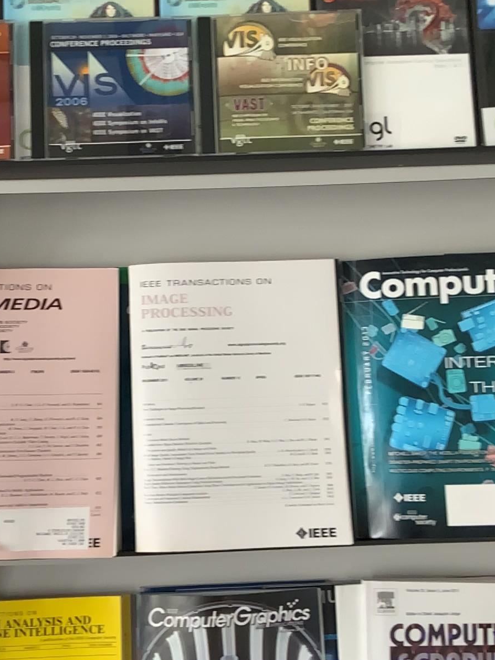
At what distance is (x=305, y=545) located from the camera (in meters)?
0.87

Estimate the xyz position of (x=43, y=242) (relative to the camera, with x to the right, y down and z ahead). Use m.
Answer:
(-0.21, -0.09, 0.89)

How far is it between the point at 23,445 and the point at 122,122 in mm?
323

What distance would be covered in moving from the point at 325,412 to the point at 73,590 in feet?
1.23

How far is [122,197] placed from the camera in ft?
2.96

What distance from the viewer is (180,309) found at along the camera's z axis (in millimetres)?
862

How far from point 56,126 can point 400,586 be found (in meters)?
0.62

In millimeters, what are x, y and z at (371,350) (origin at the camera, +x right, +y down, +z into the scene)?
(123, 20, 883)

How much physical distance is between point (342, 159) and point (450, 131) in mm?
97

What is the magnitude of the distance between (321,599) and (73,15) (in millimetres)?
661

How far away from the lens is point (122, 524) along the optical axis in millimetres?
858

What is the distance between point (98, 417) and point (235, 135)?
0.99 feet

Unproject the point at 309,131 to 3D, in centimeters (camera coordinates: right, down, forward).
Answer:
(5, -17, 75)

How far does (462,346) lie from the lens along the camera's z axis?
877 mm

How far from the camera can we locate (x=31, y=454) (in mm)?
843

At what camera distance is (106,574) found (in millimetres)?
1014

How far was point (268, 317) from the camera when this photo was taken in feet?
2.85

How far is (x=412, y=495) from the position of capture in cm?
87
